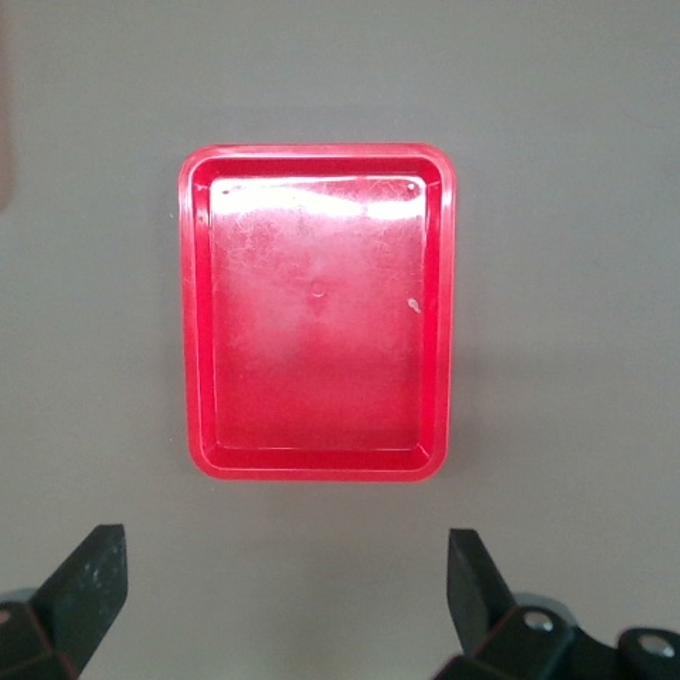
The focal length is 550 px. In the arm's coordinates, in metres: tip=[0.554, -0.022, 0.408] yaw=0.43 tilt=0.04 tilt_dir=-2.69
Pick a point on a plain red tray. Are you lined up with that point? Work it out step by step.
Plain red tray: pixel (318, 248)
Going straight down, the gripper lands at: (332, 353)
Gap right in the image ≈ -0.012 m
Gap up in the image ≈ 0.108 m
Image right, in the arm's axes = (cos(yaw), sin(yaw)) = (cos(0.43), sin(0.43)) = (0.909, 0.417)
Image up, in the arm's axes = (-sin(yaw), cos(yaw)) = (-0.417, 0.909)
Move = gap right * image right + gap up * image up = -0.012 * (0.909, 0.417) + 0.108 * (-0.417, 0.909) = (-0.056, 0.093) m
Goal = tip + move = (0.554, -0.022) + (-0.056, 0.093) = (0.498, 0.071) m
Length of the move = sqrt((-0.056)^2 + 0.093^2) = 0.109 m
Lined up (within 0.02 m)? 0.109 >= 0.02, so no
